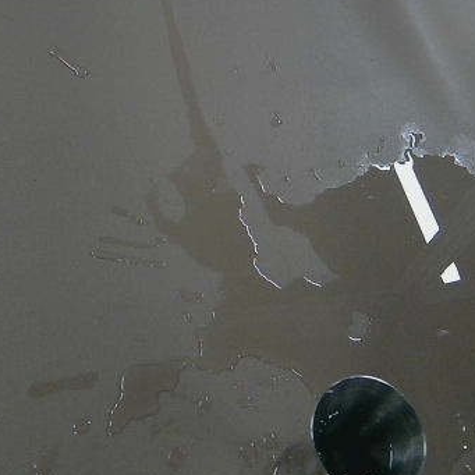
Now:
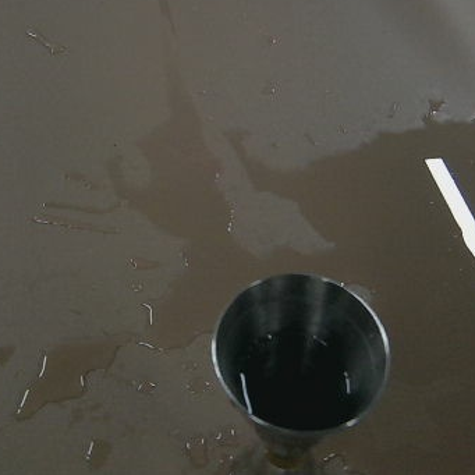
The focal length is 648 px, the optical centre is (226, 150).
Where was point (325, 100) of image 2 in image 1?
[324, 134]
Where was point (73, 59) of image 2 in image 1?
[99, 84]
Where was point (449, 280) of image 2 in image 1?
[426, 306]
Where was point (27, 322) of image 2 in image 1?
[102, 351]
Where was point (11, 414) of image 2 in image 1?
[104, 430]
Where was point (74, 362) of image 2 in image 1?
[146, 385]
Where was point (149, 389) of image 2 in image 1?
[208, 405]
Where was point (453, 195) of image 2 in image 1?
[429, 229]
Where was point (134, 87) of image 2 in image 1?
[159, 116]
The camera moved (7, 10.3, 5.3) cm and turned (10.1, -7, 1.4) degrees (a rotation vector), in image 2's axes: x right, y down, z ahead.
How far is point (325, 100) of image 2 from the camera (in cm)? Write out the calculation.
Same point in image 1: (324, 134)
Lens distortion: small
Corrected for the turn = (324, 134) rotated by (-10.1, 7, -1.4) degrees = (410, 247)
Disparity in y = 247 - 100 = 147 px
Pixels from centre = 247 - 150 = 97 px
Depth = (focal length * move down - pixels from centre * move ahead) / disparity = (648 * 10.3 - 97 * 5.3) / 147 = (6674.4 - 514.1) / 147 = 6160.3 / 147 = 41.9 cm
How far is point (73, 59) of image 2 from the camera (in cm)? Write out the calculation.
Same point in image 1: (99, 84)
Lens distortion: small
Corrected for the turn = (99, 84) rotated by (-10.1, 7, -1.4) degrees = (180, 201)
Disparity in y = 201 - 59 = 142 px
Pixels from centre = 201 - 150 = 51 px
Depth = (focal length * move down - pixels from centre * move ahead) / disparity = (648 * 10.3 - 51 * 5.3) / 142 = (6674.4 - 270.3) / 142 = 6404.1 / 142 = 45.1 cm
